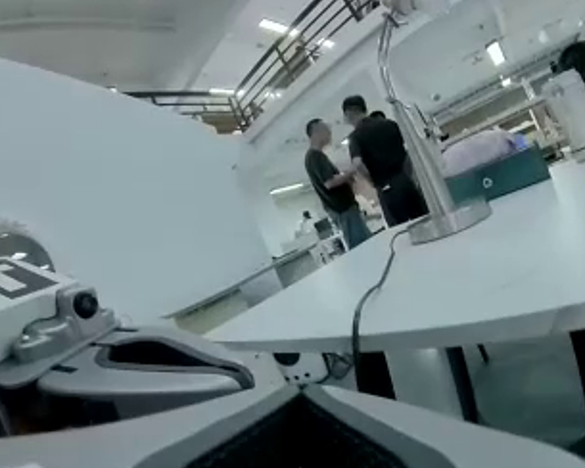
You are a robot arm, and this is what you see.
Give the range difference of the spot at column 513, row 213 relative to the spot at column 399, row 342. Measure in centimetres. Roughly is fine.
=> ~15 cm
Using depth, how far is the spot at column 468, row 361 from the spot at column 325, row 319? Measure in centimetres. Roughly is fine.
=> ~124 cm
How far are the spot at column 106, row 217 and the spot at column 513, row 213 from each other? Measure in centimetres. Roughly is fine.
=> ~197 cm
What is the depth value of the spot at column 188, row 64? Measure in centimetres. Roughly is fine.
=> ~531 cm
What's the distance between the spot at column 233, row 194 and the spot at column 188, row 64? Measure in centimetres. Roughly is fine.
=> ~459 cm
How far into the scene is the spot at column 325, row 319, counting from the camera? Measure in centimetres. Roughly is fine.
=> ~28 cm
